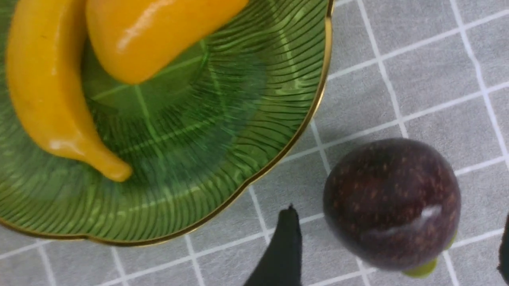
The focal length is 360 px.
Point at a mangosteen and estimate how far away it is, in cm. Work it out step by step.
Location: (391, 198)
Edge pixels: (346, 154), (443, 250)
Span in the image = √((443 - 346)² + (250 - 154)²) = 136 px
Real span ≈ 6.0 cm
Depth = focal length · real span / span in the image = 360 · 6.0 / 136 = 15.9 cm
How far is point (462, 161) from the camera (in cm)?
20.6
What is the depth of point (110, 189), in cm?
22.1
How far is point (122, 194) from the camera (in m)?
0.22
